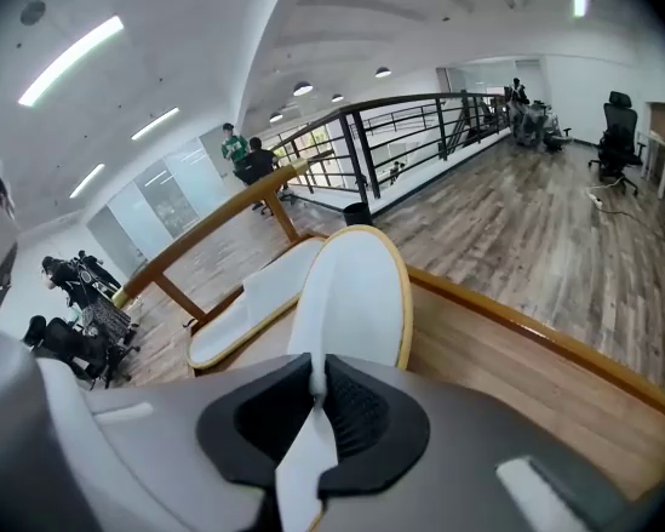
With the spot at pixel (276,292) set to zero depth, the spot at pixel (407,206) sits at 149.4 centimetres.
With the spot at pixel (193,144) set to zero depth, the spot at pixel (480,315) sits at -348.8 centimetres.
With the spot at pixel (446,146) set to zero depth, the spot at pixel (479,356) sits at -189.1 centimetres.
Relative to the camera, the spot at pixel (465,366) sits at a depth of 12.0 centimetres.
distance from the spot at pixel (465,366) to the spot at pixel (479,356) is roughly 1.5 centimetres
